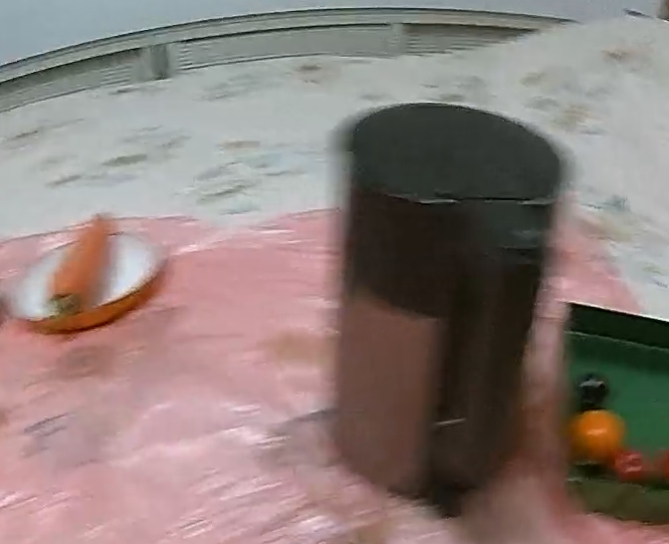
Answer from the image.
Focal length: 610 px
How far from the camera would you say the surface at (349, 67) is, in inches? Approximately 55.3in.
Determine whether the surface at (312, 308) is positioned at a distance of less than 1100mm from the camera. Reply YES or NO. YES.
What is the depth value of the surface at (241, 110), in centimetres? Approximately 116.4cm.
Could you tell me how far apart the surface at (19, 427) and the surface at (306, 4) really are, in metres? Approximately 1.812m.
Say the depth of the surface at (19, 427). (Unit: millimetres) Approximately 443mm.
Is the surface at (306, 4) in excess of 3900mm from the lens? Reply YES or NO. NO.
